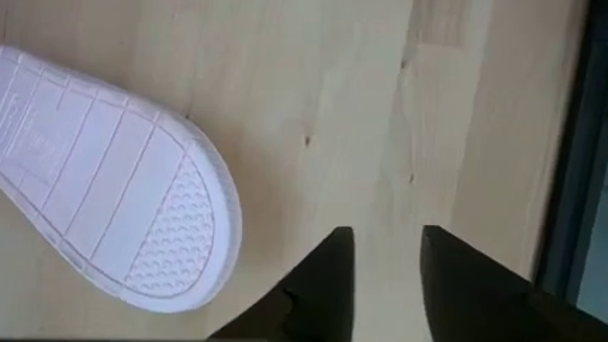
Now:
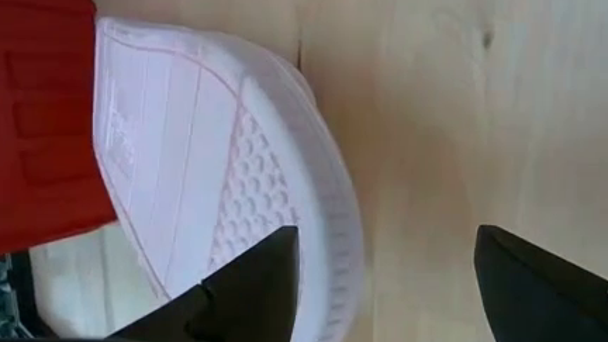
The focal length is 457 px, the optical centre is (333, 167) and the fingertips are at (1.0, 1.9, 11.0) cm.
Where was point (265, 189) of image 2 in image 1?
[196, 217]
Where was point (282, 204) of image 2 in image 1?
[206, 228]
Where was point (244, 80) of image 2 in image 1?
[191, 143]
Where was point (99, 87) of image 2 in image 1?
out of view
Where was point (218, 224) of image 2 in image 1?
[150, 232]
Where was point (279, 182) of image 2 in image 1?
[205, 211]
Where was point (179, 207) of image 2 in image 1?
[113, 217]
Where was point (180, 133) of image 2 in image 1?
[126, 164]
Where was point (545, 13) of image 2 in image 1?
[335, 136]
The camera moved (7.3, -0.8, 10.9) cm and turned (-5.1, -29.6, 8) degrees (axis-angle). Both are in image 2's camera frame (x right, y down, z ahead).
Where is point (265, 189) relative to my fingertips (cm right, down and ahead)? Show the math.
Match in image 1: (196, 217)
Lens distortion: small
Corrected for the turn = (196, 217) rotated by (5.1, 29.6, -8) degrees = (443, 176)
Shift in x = 443 - 265 = 178 px
Pixels from centre = 443 - 333 = 110 px
Depth = (focal length * move right - pixels from centre * move ahead) / shift = (457 * 7.3 - 110 * 10.9) / 178 = (3336.1 - 1199) / 178 = 2137.1 / 178 = 12.0 cm
Right of the camera = (x - centre x) * depth / focal length = (265 - 333) * 12.0 / 457 = -1.8 cm
Down from the camera = (y - centre y) * depth / focal length = (189 - 167) * 12.0 / 457 = 0.6 cm
From the fingertips = (right, down, depth) - fingertips = (-1.8, 0.6, 12.0) - (1.0, 1.9, 11.0) = (-2.8, -1.3, 1.0) cm
Between the fingers? maybe
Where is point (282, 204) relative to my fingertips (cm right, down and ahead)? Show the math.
Match in image 1: (206, 228)
Lens distortion: small
Corrected for the turn = (206, 228) rotated by (5.1, 29.6, -8) degrees = (454, 186)
Shift in x = 454 - 282 = 172 px
Pixels from centre = 454 - 333 = 121 px
Depth = (focal length * move right - pixels from centre * move ahead) / shift = (457 * 7.3 - 121 * 10.9) / 172 = (3336.1 - 1318.9) / 172 = 2017.2 / 172 = 11.7 cm
Right of the camera = (x - centre x) * depth / focal length = (282 - 333) * 11.7 / 457 = -1.3 cm
Down from the camera = (y - centre y) * depth / focal length = (204 - 167) * 11.7 / 457 = 0.9 cm
From the fingertips = (right, down, depth) - fingertips = (-1.3, 0.9, 11.7) - (1.0, 1.9, 11.0) = (-2.3, -1.0, 0.7) cm
Between the fingers? maybe
